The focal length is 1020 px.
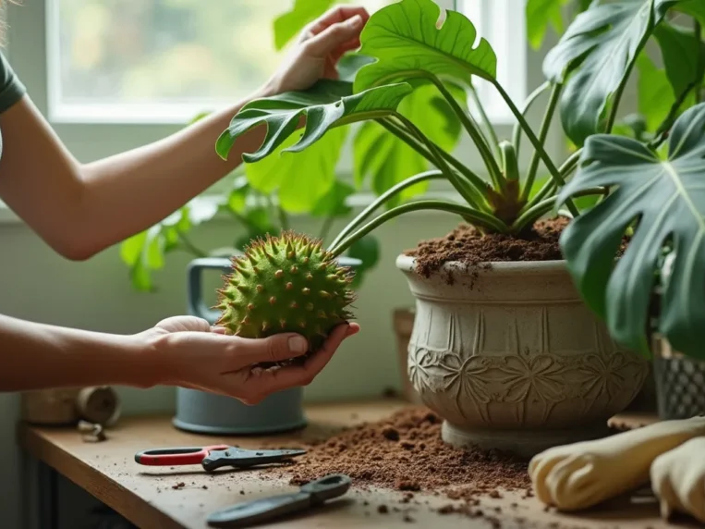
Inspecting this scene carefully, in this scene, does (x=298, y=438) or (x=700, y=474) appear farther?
(x=298, y=438)

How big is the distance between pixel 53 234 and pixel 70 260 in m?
0.18

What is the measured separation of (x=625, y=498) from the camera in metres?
1.02

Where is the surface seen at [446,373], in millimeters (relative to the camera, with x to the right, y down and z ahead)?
(111, 128, 1203)

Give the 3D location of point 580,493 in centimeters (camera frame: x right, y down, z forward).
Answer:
(22, 22, 96)

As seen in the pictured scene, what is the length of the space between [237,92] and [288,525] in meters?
1.16

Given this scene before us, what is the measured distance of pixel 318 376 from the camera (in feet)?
5.94

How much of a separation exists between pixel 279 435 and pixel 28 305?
1.62 ft

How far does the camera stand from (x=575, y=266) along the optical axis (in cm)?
89

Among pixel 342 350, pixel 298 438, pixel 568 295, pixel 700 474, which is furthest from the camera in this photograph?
pixel 342 350

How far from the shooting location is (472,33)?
3.94 ft

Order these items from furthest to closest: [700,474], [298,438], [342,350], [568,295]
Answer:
1. [342,350]
2. [298,438]
3. [568,295]
4. [700,474]

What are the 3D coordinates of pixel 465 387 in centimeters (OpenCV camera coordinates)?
(13, 14, 118)

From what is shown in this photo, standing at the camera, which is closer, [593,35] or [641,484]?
[641,484]

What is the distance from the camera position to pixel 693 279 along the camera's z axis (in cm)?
84

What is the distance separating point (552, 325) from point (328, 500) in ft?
1.09

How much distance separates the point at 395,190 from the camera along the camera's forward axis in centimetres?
129

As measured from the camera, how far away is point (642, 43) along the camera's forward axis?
1.12 meters

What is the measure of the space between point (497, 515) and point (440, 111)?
744 mm

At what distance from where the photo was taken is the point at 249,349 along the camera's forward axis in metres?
1.03

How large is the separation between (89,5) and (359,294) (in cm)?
70

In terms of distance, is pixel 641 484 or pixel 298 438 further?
pixel 298 438

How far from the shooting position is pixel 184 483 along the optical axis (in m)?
1.11
